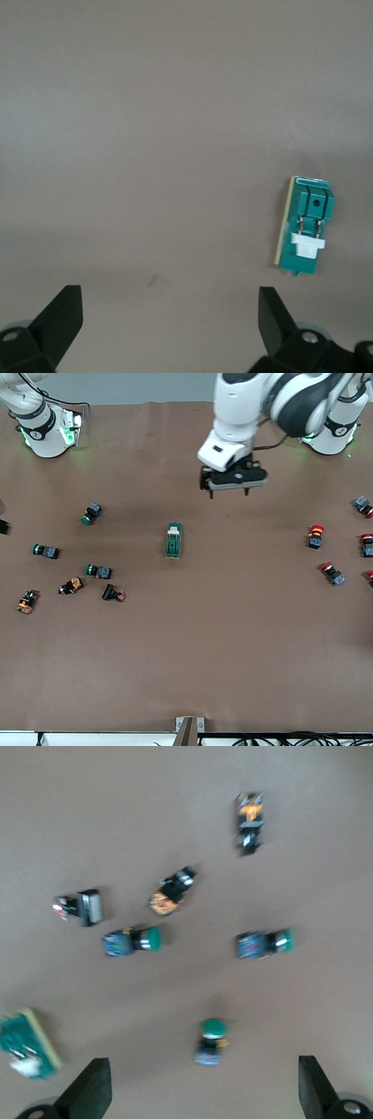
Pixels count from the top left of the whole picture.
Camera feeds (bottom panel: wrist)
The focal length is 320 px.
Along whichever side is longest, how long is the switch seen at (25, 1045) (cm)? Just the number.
12.2
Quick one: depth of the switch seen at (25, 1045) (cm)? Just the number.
50.6
